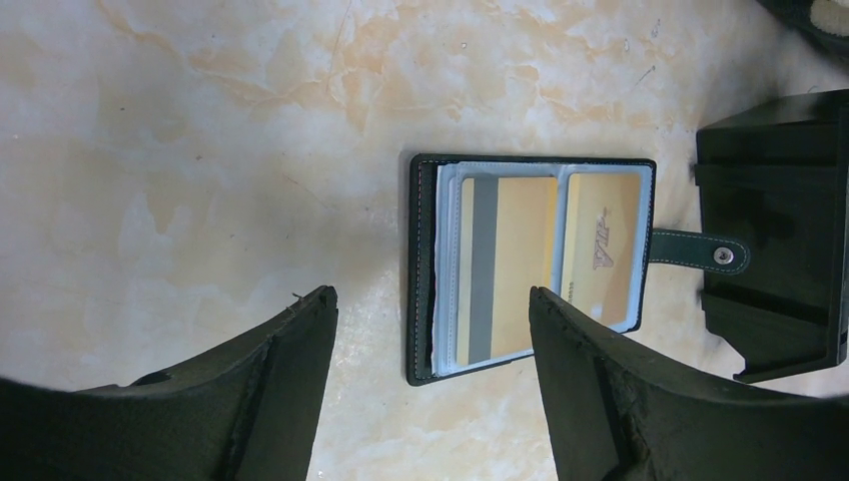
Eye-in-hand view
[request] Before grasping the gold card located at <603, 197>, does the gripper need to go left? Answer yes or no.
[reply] No.
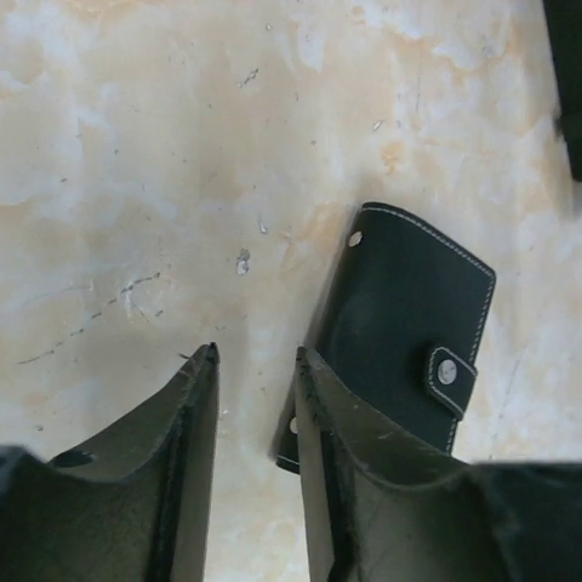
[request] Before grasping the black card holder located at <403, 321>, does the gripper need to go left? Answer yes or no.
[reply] No.
